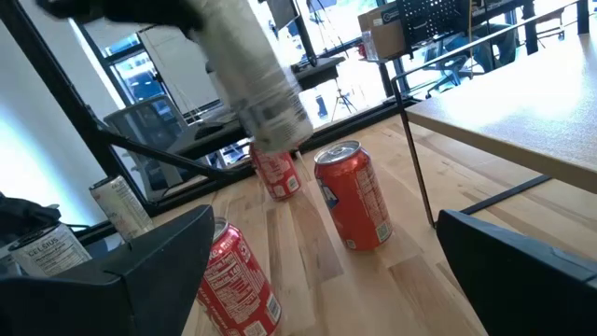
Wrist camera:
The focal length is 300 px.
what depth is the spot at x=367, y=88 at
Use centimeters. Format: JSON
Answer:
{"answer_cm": 342.1}
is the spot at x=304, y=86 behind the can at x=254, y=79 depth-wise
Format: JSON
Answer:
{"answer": true}
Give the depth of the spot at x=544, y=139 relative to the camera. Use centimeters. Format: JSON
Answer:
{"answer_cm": 16.6}
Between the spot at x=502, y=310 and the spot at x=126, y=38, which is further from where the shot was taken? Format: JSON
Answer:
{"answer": "spot at x=126, y=38"}
